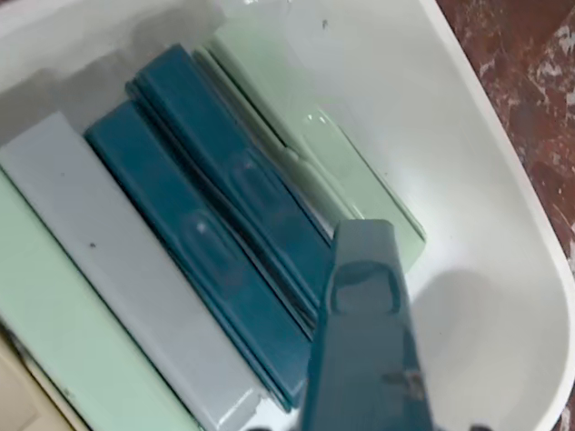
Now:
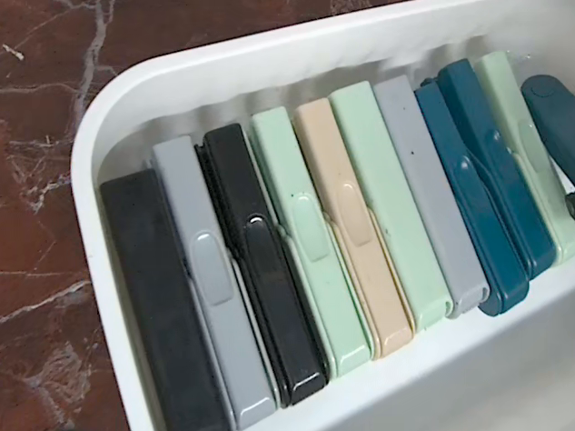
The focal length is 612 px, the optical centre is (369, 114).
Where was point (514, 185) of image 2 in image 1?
[288, 224]
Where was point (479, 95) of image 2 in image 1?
[212, 93]
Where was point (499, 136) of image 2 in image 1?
[256, 154]
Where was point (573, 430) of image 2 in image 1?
out of view
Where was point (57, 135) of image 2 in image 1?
out of view
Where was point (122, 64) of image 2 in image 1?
out of view
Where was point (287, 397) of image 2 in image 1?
out of view
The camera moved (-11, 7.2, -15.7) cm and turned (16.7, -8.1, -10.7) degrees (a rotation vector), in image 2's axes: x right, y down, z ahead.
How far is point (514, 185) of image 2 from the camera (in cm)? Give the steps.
Match in image 1: (288, 224)
Lens distortion: small, but non-square pixels can throw off triangulation
Depth by eye ≈ 39.9 cm
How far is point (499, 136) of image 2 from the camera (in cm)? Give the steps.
Match in image 1: (256, 154)
Lens distortion: small
With the camera's turn undone = (256, 154) rotated by (-16.7, 8.1, 10.7) degrees = (317, 324)
Disparity in y = 324 - 136 = 188 px
Pixels from centre = 324 - 114 = 210 px
Depth = (focal length * move down - pixels from centre * move ahead) / disparity = (612 * 7.2 - 210 * (-15.7)) / 188 = (4406.4 - (-3297)) / 188 = 7703.4 / 188 = 41.0 cm
